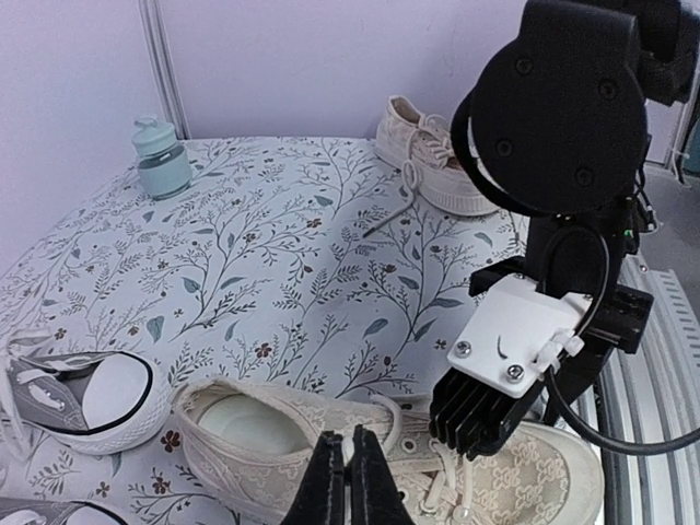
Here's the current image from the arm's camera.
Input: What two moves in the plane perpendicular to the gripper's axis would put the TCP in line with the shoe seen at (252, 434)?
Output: left 53mm, then down 82mm
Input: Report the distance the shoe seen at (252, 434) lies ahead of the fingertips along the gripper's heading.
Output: about 64mm
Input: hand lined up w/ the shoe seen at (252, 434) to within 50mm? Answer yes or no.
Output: no
